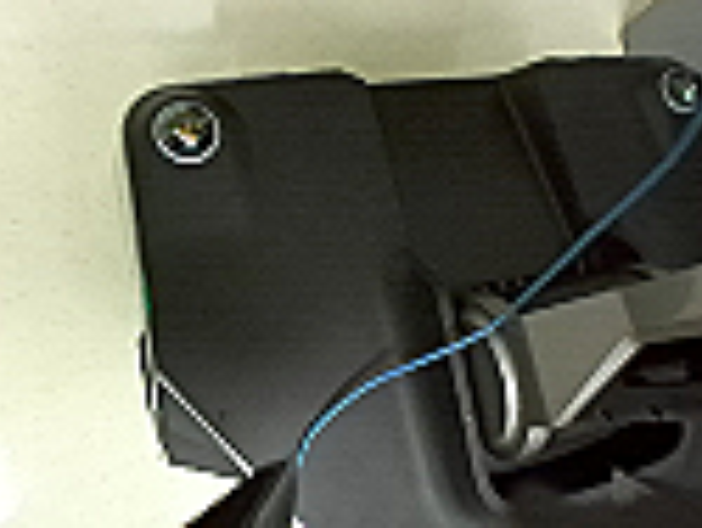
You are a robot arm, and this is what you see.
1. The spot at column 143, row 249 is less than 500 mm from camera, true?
yes
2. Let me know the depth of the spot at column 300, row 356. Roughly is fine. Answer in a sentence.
The camera is 407 mm from the spot at column 300, row 356.
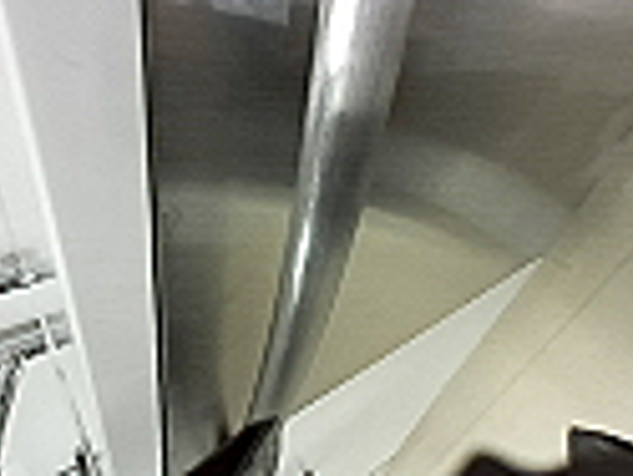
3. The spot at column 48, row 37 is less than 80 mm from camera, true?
no
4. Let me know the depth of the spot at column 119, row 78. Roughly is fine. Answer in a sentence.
The camera is 152 mm from the spot at column 119, row 78.
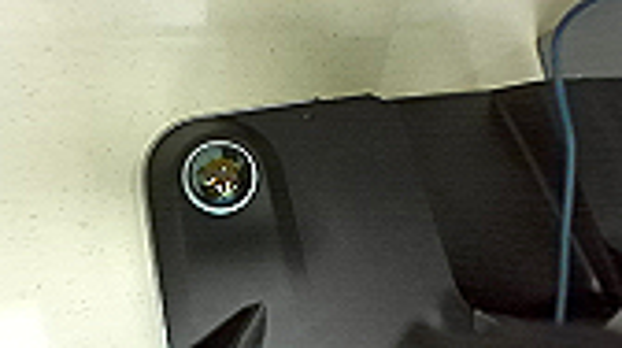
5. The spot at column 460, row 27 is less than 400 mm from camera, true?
no
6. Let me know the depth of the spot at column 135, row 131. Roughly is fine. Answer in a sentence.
The camera is 503 mm from the spot at column 135, row 131.
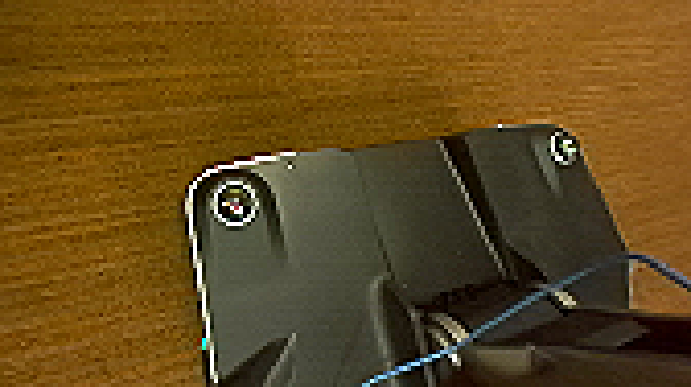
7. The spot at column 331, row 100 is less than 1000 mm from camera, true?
yes
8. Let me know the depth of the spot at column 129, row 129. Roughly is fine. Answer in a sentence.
The camera is 616 mm from the spot at column 129, row 129.
